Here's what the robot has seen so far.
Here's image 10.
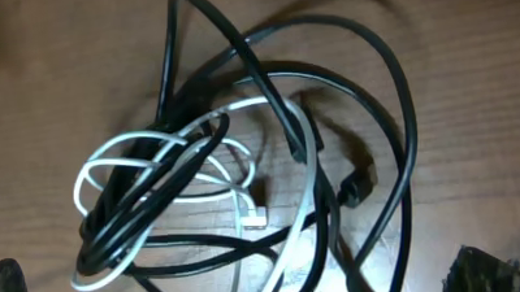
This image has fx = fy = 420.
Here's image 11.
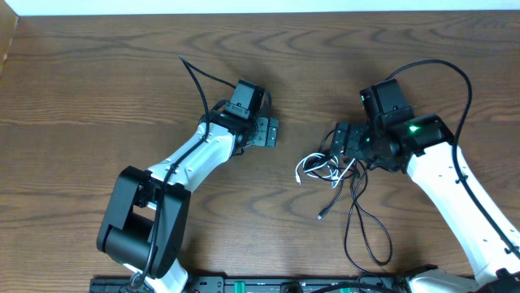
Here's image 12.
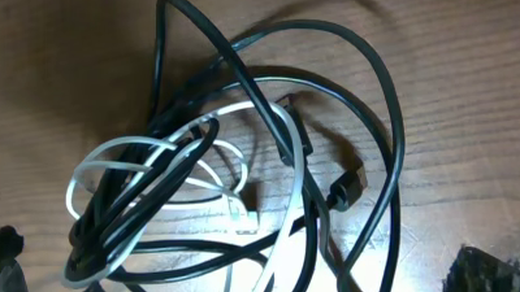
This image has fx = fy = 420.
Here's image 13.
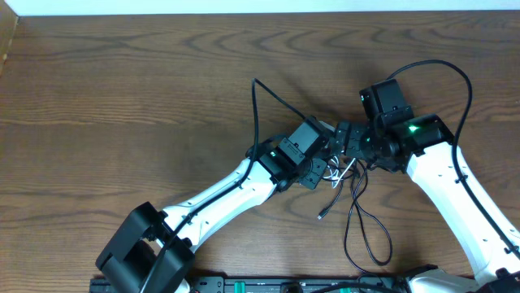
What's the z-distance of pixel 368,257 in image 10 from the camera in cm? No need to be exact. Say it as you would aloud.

Twenty-four centimetres

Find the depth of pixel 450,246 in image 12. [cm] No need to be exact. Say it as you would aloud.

Twenty-three centimetres

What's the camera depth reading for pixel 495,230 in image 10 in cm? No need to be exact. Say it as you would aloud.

Twenty-two centimetres

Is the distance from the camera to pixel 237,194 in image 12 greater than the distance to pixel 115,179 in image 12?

Yes

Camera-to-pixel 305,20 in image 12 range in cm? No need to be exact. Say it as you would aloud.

Twenty-one centimetres

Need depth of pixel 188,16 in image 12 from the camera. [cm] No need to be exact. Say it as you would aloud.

Twenty-one centimetres

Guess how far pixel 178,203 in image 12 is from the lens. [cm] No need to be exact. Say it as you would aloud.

Twenty-four centimetres

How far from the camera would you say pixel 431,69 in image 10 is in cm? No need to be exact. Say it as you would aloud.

Twenty-one centimetres

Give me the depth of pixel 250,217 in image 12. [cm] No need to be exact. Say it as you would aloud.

Twenty-four centimetres

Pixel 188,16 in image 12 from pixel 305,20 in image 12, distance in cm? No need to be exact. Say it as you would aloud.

Six centimetres

